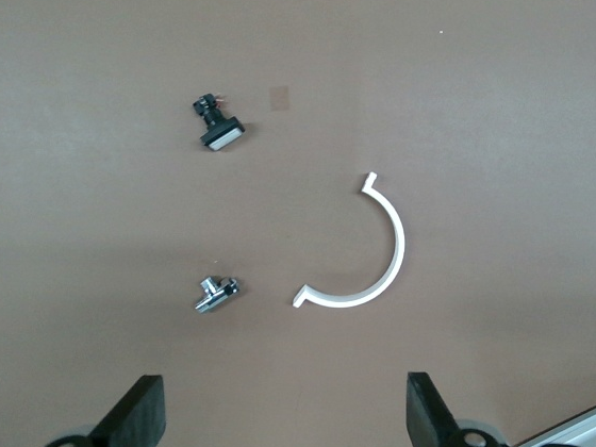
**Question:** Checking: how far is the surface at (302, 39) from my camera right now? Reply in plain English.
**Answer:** 51 centimeters from the camera.

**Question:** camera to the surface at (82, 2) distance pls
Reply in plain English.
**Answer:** The surface at (82, 2) sits about 52 centimeters away.

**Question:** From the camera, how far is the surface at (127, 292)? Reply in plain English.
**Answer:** It's roughly 55 centimeters from the lens.

